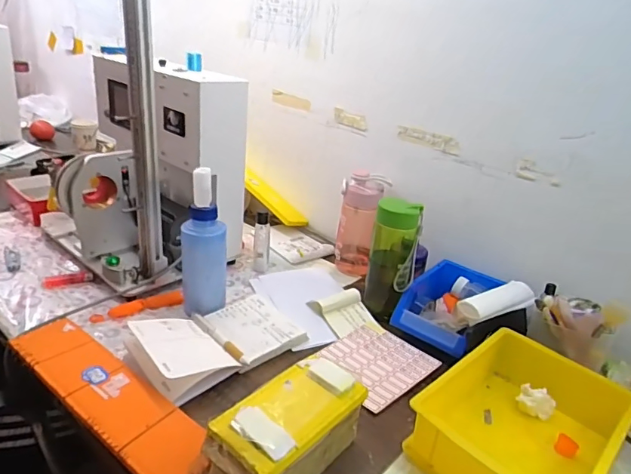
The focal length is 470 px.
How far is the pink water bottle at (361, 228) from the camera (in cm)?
90.0
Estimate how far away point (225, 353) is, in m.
0.64
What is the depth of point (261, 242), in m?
0.86
